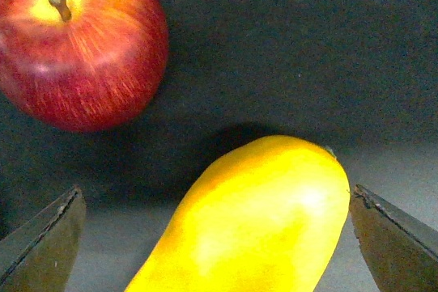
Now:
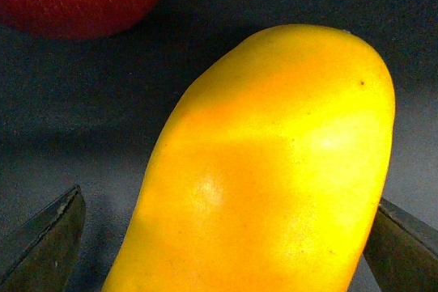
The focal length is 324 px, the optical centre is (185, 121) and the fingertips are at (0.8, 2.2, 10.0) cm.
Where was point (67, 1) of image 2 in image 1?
[93, 116]
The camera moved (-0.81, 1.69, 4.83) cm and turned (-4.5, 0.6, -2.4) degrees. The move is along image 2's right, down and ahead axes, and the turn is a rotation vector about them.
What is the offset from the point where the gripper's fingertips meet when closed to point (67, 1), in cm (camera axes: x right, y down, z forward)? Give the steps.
Match in image 1: (93, 116)
Lens distortion: small
Corrected for the turn = (93, 116) rotated by (4.5, -0.6, 2.4) degrees = (90, 86)
Shift in y = 86 - 1 = 85 px
Pixels from centre = 86 - 121 = -35 px
Depth = (focal length * move down - pixels from centre * move ahead) / shift = (324 * 1.69 - (-35) * 4.83) / 85 = (547.56 - (-169.05)) / 85 = 716.61 / 85 = 8.4 cm
Right of the camera = (x - centre x) * depth / focal length = (67 - 185) * 8.4 / 324 = -3.1 cm
Down from the camera = (y - centre y) * depth / focal length = (1 - 121) * 8.4 / 324 = -3.1 cm
From the fingertips = (right, down, depth) - fingertips = (-3.1, -3.1, 8.4) - (0.8, 2.2, 10.0) = (-3.9, -5.3, -1.6) cm
Would closing now pinch that exact spot? no
